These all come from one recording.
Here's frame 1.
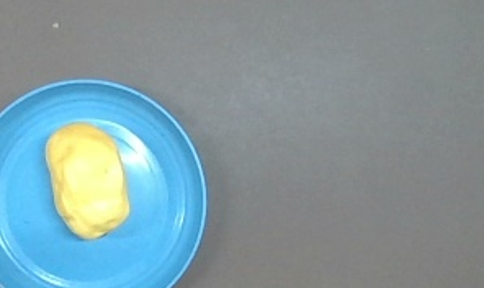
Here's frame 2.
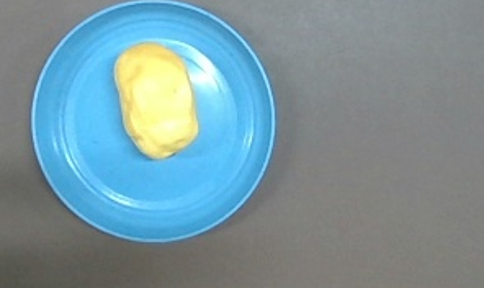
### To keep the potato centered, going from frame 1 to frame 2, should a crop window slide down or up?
up

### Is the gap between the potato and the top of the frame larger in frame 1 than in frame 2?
yes

